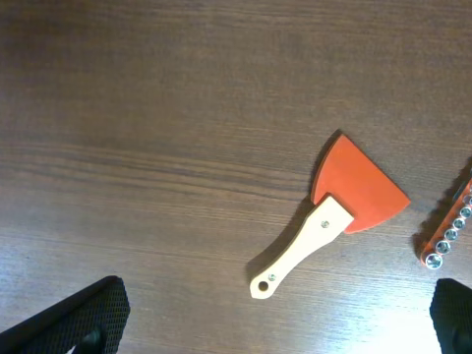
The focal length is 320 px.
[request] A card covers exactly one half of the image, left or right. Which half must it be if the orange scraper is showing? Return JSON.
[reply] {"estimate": "left"}
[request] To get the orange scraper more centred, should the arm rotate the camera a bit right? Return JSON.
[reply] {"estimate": "yes"}
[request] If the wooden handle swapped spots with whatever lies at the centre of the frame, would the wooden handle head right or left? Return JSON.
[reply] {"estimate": "left"}
